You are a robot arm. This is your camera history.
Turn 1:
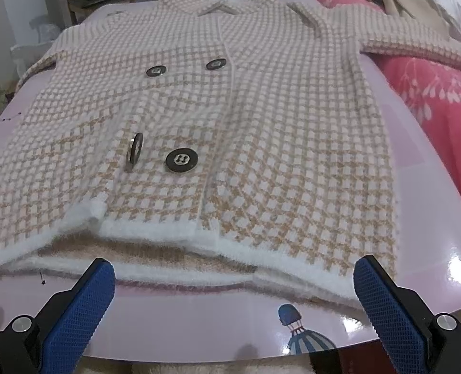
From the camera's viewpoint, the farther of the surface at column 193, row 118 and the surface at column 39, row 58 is the surface at column 39, row 58.
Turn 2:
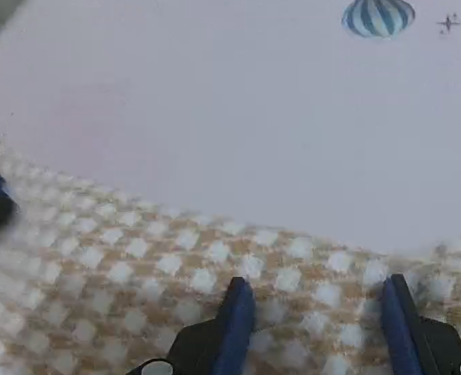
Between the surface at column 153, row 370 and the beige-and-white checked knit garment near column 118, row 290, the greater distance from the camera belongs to the beige-and-white checked knit garment near column 118, row 290.
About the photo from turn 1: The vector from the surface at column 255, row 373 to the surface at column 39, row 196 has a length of 23 centimeters.
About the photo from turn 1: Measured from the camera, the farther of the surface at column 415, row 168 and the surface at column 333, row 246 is the surface at column 415, row 168.
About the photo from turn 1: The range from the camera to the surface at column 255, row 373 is 16 centimeters.
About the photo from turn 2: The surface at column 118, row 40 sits 27 centimeters from the camera.
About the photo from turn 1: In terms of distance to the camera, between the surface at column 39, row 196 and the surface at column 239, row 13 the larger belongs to the surface at column 239, row 13.
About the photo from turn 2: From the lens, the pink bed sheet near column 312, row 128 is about 18 centimeters away.
